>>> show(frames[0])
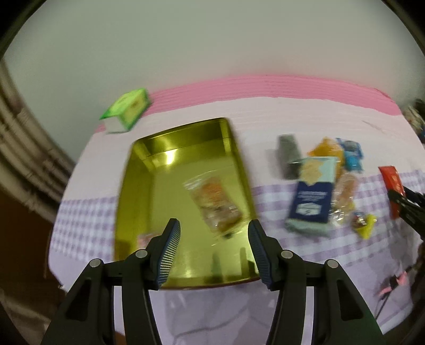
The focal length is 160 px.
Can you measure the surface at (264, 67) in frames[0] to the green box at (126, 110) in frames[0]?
approximately 44.1 cm
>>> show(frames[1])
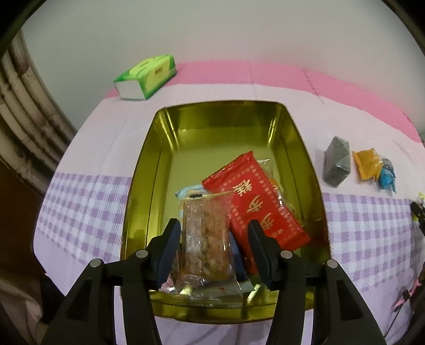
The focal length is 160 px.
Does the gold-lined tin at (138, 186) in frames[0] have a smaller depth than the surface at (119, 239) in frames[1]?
no
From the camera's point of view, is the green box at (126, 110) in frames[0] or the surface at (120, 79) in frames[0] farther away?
the surface at (120, 79) in frames[0]
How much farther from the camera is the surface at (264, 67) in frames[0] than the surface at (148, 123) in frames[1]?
14.1 cm
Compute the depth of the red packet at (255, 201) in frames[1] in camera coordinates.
approximately 15.3 cm
